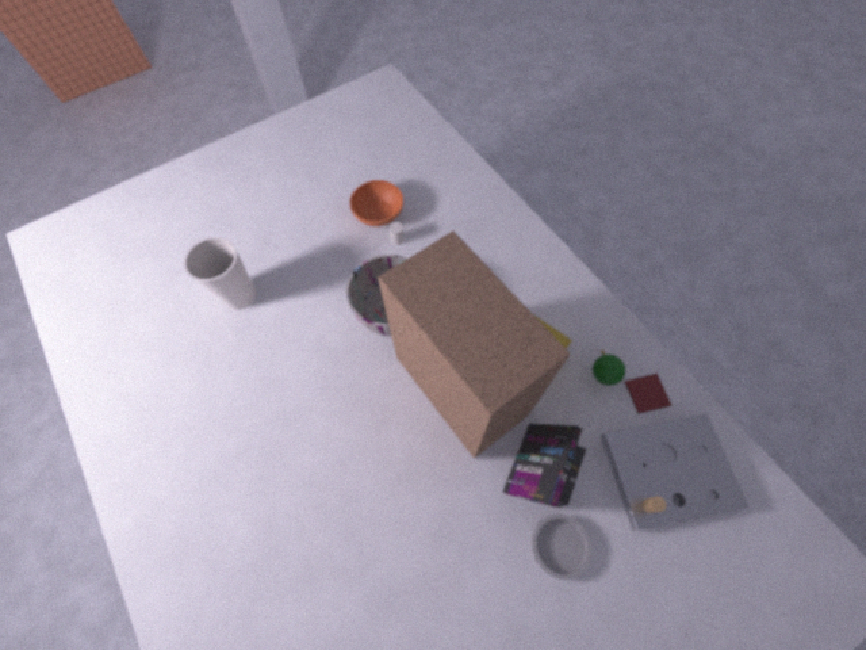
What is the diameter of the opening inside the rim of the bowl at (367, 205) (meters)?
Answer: 0.081 m.
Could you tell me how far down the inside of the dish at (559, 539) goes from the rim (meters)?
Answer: 0.010 m.
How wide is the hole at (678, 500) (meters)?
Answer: 0.016 m.
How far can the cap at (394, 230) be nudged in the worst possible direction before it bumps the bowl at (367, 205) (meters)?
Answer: 0.009 m.
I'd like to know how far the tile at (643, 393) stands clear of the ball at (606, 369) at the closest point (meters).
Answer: 0.011 m.
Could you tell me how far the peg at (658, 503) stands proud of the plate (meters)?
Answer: 0.028 m.
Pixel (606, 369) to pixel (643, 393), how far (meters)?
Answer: 0.070 m.
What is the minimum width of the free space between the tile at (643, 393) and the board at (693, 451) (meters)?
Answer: 0.018 m.
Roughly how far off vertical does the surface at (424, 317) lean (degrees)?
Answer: 89 degrees.
